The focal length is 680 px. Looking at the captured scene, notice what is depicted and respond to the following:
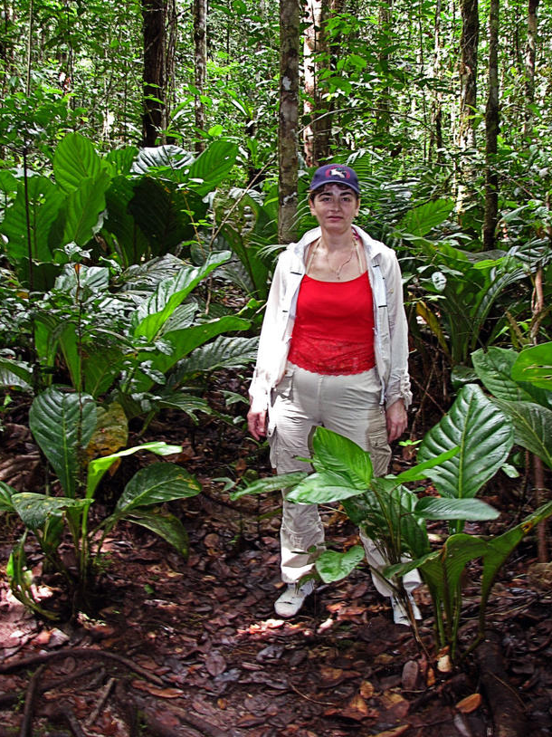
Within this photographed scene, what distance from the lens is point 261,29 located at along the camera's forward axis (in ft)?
20.4

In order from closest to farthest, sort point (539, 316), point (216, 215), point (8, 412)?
point (539, 316) → point (8, 412) → point (216, 215)

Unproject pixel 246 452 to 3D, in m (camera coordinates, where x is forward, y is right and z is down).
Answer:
(3.94, -0.17, 0.48)

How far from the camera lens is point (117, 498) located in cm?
314

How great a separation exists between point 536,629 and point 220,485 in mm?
1792

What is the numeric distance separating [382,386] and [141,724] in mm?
1401

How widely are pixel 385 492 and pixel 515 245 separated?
2790mm

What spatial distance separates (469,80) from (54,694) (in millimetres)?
5933

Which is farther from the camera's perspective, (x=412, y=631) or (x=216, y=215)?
(x=216, y=215)

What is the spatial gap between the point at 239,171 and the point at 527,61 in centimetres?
348

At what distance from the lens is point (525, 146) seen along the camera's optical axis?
6.23 metres

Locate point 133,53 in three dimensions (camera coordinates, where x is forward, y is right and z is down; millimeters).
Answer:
(8212, -1735, -3829)

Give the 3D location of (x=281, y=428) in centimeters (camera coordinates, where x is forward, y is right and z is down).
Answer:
(270, 2, 24)

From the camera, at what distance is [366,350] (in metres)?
2.61

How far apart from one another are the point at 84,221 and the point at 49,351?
113 centimetres

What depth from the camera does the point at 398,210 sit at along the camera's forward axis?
4.43 metres

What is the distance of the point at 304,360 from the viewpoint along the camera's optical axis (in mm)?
2626

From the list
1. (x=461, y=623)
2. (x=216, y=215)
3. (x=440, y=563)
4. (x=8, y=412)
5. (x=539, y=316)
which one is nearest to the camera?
(x=440, y=563)

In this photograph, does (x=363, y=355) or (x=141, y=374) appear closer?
(x=363, y=355)

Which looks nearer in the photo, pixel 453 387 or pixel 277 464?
pixel 277 464

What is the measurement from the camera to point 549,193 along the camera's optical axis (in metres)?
3.58

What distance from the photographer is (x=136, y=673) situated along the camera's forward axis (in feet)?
7.39

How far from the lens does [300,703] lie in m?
2.24
